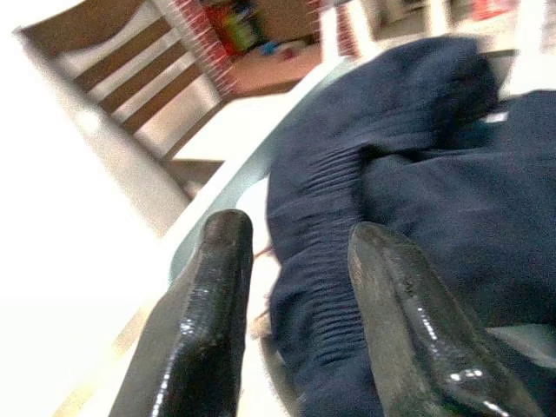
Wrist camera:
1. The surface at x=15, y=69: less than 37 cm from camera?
No.
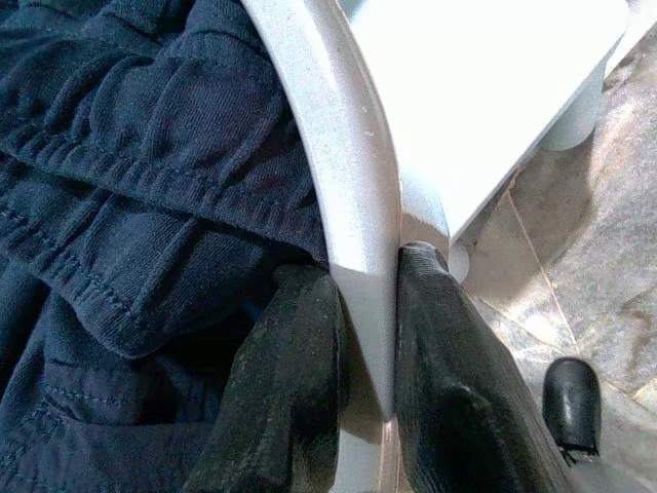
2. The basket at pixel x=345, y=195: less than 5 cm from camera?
No.
